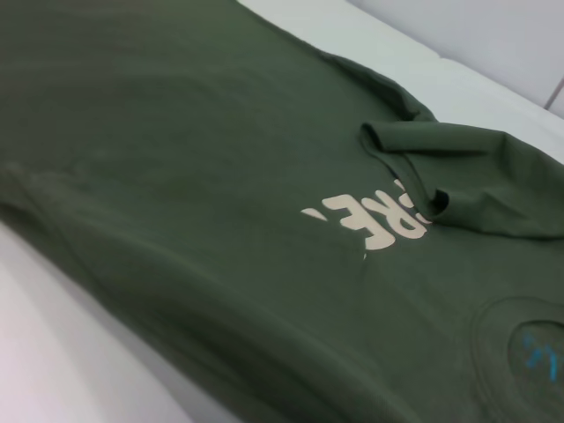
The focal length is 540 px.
In the comparison between the point at 475,335 and the point at 223,325, the closer to the camera is the point at 223,325.
In the comparison between the point at 165,270 and the point at 138,61, the closer to the camera is the point at 165,270.
In the comparison between the point at 72,250 and the point at 519,303, the closer to the camera is the point at 72,250.
The straight-line distance between the point at 223,325 and the point at 165,270 is 39 mm.
